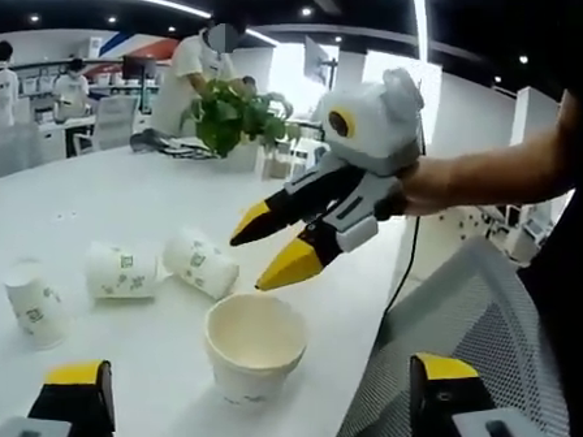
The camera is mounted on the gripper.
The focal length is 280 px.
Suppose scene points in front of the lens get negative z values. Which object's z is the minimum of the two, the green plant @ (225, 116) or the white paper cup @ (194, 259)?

the green plant

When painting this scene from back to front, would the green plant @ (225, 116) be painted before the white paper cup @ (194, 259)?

yes

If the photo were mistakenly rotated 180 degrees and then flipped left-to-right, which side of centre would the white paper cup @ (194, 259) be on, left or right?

left

